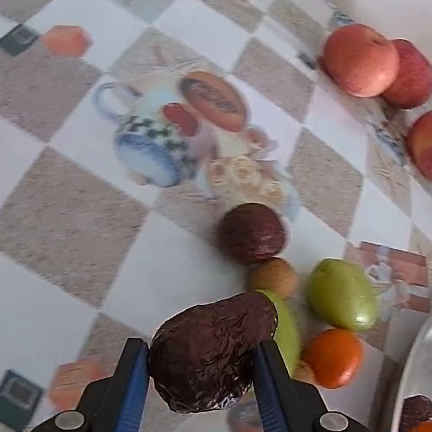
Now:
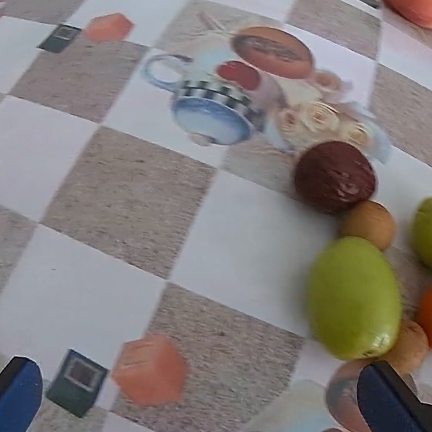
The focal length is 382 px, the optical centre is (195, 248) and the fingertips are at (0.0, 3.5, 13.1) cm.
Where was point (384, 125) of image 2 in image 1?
[297, 186]
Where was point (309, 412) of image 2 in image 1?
[213, 431]
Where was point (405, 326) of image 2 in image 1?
[297, 365]
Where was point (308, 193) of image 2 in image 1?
[229, 246]
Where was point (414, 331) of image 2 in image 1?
[304, 369]
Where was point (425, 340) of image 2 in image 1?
[312, 376]
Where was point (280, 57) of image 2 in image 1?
[219, 107]
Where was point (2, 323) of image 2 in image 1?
out of view
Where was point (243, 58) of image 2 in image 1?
[187, 102]
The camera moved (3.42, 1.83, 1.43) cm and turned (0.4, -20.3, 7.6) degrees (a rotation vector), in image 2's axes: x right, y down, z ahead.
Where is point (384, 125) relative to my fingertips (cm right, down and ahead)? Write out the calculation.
In image 1: (297, 186)
Lens distortion: too large to triangulate
Depth ≈ 19.9 cm
Right of the camera ≈ 11.2 cm
Down from the camera ≈ -7.4 cm
Offset = (right, down, depth) - fingertips = (11.2, -7.4, 19.9) - (0.0, 3.5, 13.1) = (11.2, -10.9, 6.8) cm
Is that point where the fingertips would close? no
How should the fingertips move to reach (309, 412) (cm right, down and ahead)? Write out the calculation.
In image 1: (213, 431)
Lens distortion: too large to triangulate
Depth ≈ 15.1 cm
Right of the camera ≈ 5.0 cm
Down from the camera ≈ 7.2 cm
Offset = (right, down, depth) - fingertips = (5.0, 7.2, 15.1) - (0.0, 3.5, 13.1) = (5.0, 3.7, 2.0) cm
Is that point where the fingertips would close? no
